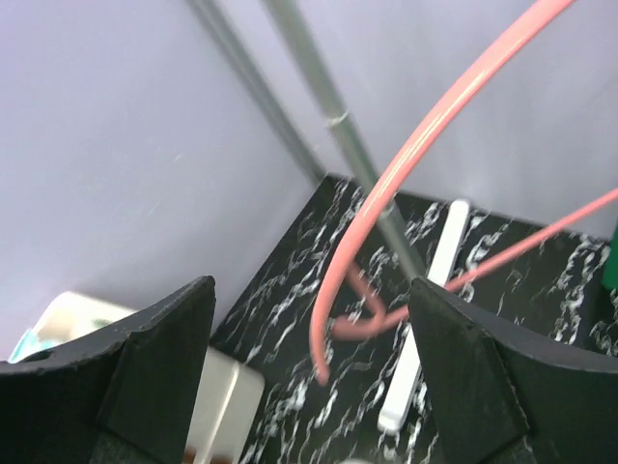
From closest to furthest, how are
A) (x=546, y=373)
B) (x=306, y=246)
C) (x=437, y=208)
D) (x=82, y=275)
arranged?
(x=546, y=373)
(x=82, y=275)
(x=437, y=208)
(x=306, y=246)

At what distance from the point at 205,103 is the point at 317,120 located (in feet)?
0.649

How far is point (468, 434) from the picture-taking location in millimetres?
90

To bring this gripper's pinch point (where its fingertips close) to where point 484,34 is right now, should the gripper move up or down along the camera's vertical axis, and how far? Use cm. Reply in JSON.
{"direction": "up", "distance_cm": 22.4}

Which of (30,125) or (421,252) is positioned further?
(421,252)

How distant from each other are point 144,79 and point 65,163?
16.2cm

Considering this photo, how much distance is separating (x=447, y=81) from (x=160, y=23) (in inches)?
15.97

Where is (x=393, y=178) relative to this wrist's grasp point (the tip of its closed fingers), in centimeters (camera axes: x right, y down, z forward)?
(3.5, -4.3, 0.6)

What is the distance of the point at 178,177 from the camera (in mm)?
625

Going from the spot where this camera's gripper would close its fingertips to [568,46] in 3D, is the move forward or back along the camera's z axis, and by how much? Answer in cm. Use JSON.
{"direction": "forward", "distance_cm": 19.6}

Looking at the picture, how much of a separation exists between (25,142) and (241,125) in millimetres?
327

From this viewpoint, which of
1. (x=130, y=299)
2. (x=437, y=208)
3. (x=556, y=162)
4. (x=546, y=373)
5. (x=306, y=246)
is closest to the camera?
(x=546, y=373)

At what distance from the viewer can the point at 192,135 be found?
62.1 cm

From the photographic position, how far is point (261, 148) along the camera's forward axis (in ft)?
2.392

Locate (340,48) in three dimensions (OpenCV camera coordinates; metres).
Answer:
(0.037, -0.251, 0.505)

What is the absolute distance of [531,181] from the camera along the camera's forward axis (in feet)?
1.680

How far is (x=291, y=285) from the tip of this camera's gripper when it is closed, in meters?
0.578

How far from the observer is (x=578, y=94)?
1.231ft

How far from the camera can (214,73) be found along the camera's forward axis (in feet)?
2.019

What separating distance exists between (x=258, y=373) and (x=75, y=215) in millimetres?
376

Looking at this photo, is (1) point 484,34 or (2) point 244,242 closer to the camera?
(1) point 484,34

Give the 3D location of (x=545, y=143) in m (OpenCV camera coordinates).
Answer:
(0.279, -0.111, 0.449)

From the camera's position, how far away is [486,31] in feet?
1.229

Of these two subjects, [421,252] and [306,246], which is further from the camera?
[306,246]

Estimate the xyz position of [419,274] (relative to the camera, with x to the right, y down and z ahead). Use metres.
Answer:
(0.136, 0.048, 0.483)

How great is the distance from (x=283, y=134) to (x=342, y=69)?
0.785 feet

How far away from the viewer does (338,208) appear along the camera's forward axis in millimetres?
779
